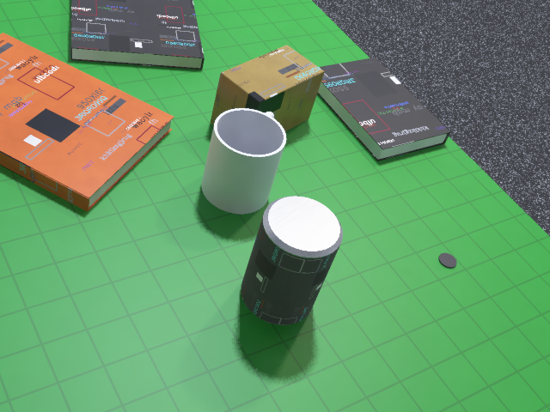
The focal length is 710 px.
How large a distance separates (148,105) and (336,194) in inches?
9.72

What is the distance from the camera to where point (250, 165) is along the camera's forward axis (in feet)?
2.39

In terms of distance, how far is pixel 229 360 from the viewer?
2.125 ft

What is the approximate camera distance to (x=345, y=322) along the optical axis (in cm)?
70.9

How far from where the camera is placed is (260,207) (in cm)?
79.0

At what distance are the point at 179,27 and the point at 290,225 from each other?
458mm

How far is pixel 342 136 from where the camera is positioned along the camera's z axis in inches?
36.10

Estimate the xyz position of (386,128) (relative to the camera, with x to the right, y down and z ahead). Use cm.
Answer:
(14.2, -9.9, 91.6)

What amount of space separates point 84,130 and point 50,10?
27.6cm

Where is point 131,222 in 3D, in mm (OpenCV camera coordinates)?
(-149, 17, 735)

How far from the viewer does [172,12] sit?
997 mm

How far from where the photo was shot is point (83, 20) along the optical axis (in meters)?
0.94

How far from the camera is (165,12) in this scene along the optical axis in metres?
0.99

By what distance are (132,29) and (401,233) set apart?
447 mm

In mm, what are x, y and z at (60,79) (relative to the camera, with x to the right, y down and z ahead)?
(-255, -151, 838)

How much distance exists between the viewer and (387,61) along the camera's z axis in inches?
96.37
